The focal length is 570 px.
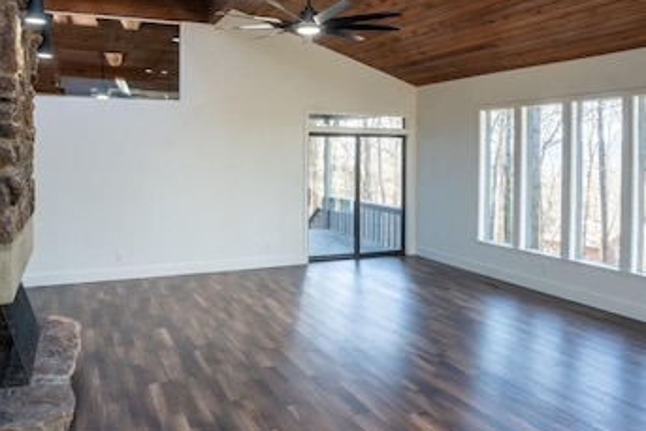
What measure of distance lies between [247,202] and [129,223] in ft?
5.13

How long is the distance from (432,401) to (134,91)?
529 cm

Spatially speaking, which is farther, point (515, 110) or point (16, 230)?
point (515, 110)

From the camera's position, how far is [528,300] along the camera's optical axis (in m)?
6.50

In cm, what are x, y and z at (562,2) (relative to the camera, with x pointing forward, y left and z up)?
(483, -209, 187)

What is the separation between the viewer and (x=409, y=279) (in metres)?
7.48

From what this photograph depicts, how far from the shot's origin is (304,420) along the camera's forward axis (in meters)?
3.69

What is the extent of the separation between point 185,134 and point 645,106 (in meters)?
5.35

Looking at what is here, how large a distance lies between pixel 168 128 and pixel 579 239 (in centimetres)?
514

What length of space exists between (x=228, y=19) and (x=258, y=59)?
0.70 metres

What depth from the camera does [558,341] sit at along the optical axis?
201 inches

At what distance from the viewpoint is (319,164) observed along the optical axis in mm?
8460

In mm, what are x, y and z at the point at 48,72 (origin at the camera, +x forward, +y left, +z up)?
(6706, 3265, 1714)

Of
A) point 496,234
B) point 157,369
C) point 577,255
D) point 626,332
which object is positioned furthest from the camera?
point 496,234

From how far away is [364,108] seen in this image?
27.7 ft

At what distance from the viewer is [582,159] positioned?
6411mm

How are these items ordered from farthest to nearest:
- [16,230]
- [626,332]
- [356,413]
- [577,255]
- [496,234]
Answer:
1. [496,234]
2. [577,255]
3. [626,332]
4. [356,413]
5. [16,230]

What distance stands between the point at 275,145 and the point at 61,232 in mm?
2929

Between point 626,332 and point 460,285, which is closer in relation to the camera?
point 626,332

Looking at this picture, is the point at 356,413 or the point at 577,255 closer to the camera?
the point at 356,413

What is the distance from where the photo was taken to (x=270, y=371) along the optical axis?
4474 millimetres

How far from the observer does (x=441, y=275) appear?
25.2 feet

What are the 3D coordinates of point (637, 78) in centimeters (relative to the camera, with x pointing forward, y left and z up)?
(547, -308, 135)
